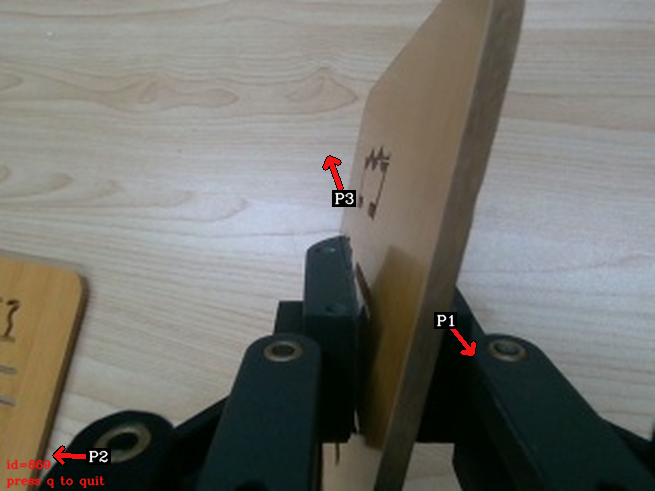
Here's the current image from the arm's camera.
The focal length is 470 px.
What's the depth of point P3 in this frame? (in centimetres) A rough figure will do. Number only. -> 23
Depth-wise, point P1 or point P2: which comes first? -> point P1
